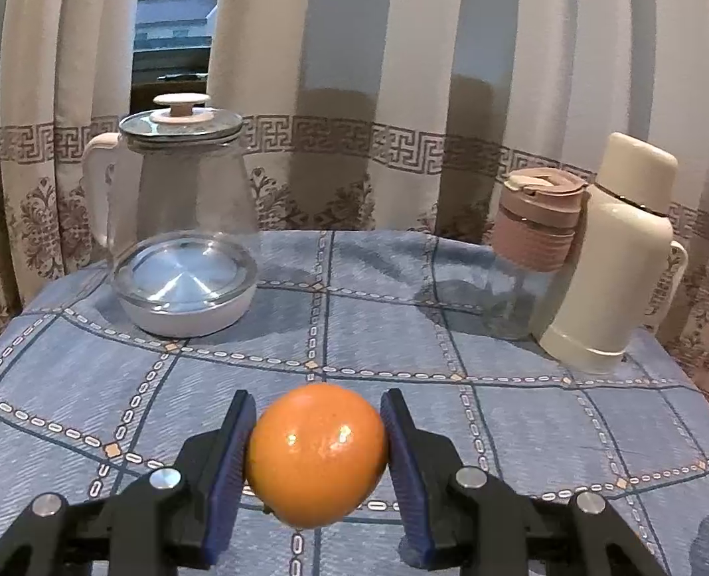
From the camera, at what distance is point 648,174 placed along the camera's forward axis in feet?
1.013

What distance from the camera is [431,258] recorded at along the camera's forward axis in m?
0.499

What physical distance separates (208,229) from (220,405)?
0.176 m

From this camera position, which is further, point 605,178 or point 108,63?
point 108,63

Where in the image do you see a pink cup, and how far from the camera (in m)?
[542, 230], 0.355 m

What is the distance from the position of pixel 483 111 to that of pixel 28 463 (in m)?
0.623

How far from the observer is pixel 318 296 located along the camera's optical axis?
1.434 feet

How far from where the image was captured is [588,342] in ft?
1.256

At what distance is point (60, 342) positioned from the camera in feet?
0.918

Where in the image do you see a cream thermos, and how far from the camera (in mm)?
[615,257], 343 mm

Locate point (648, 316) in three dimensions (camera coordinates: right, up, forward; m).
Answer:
(0.523, -0.046, 0.582)

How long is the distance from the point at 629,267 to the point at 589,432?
0.540ft

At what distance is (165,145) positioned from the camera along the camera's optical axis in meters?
0.274

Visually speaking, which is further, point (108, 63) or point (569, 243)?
point (108, 63)

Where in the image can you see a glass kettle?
(183,217)

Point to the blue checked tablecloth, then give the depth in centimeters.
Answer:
(57, 389), 23.9 centimeters

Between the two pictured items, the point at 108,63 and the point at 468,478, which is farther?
the point at 108,63

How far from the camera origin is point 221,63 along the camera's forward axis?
0.400 meters

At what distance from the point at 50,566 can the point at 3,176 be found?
1.952 ft

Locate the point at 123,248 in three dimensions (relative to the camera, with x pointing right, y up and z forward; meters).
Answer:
(-0.241, 0.043, 0.378)

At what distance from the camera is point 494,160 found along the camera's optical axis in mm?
531
